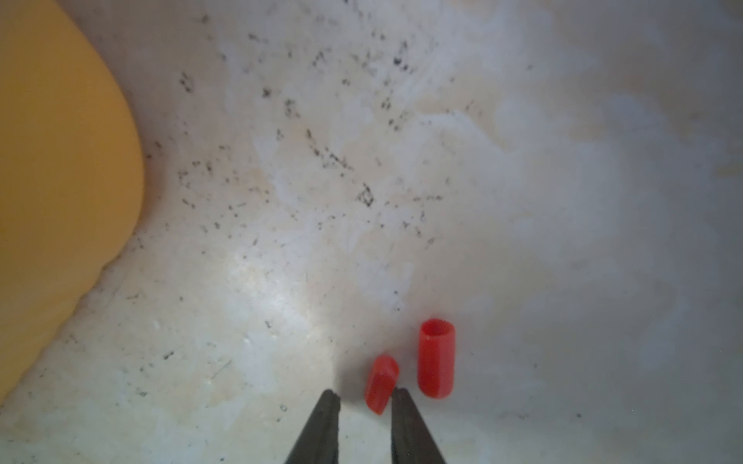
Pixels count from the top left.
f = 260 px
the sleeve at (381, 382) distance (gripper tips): 0.008 meters
